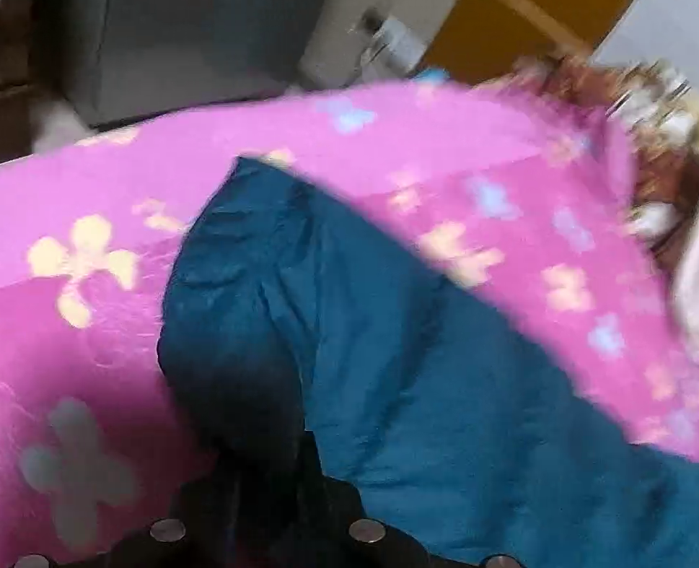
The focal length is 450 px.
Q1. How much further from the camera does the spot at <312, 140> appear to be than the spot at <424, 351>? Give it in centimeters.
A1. 7.2 centimetres

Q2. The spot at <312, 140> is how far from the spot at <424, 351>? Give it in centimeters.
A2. 13.5 centimetres

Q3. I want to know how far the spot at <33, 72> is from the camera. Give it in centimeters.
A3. 55.2 centimetres

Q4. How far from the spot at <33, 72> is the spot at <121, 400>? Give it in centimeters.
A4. 75.0 centimetres

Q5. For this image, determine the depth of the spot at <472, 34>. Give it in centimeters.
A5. 94.6 centimetres

